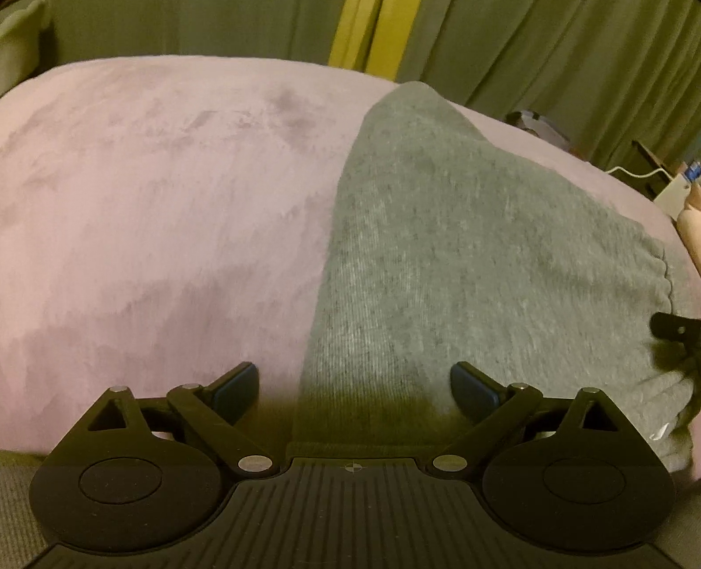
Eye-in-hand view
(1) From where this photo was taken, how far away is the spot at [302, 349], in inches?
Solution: Around 6.0 in.
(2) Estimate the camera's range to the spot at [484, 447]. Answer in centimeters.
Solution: The depth is 6.4 cm.
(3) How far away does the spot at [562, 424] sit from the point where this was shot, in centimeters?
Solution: Maybe 6.5 cm.
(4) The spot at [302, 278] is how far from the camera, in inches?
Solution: It's 6.9 in away.
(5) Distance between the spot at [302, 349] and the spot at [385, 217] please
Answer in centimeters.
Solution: Around 7.9 cm.
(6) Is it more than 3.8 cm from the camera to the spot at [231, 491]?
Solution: Yep.
